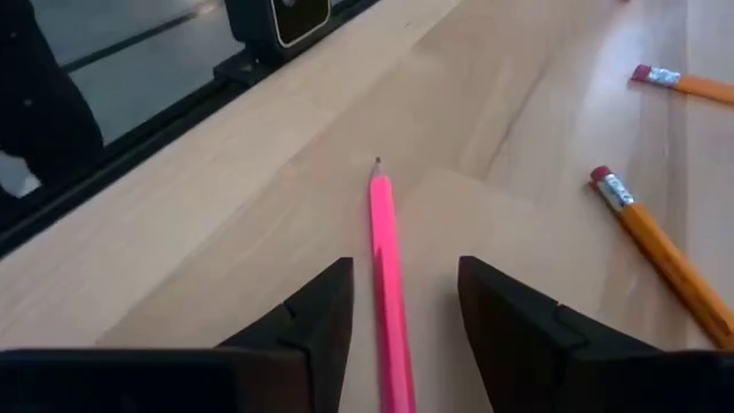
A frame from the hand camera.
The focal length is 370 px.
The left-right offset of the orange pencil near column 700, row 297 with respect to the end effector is 3.6 inches to the right.
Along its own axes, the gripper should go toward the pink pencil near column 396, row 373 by 0.1 inches to the left and 0.7 inches down.
